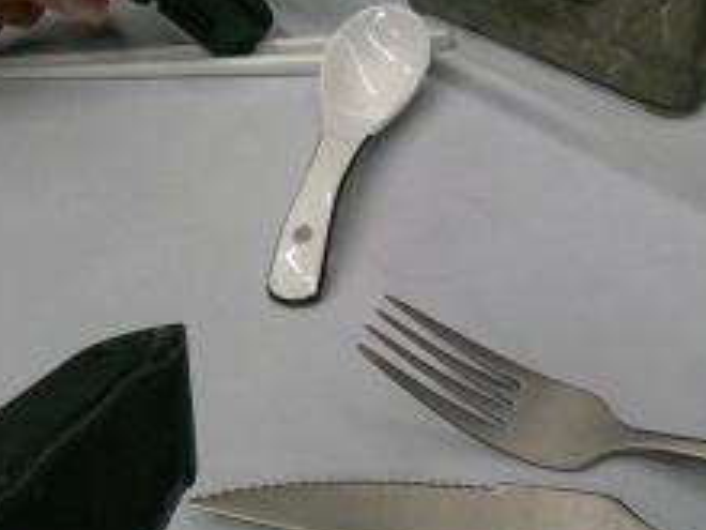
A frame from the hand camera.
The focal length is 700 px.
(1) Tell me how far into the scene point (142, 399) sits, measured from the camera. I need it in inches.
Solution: approx. 3.0 inches
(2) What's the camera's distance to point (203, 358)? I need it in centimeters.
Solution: approx. 20.4 centimeters
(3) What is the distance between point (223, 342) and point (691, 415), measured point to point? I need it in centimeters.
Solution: approx. 12.7 centimeters
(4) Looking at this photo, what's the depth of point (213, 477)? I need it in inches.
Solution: approx. 6.9 inches
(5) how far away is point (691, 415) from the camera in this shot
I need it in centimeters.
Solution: approx. 15.1 centimeters
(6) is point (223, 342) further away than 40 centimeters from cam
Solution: no
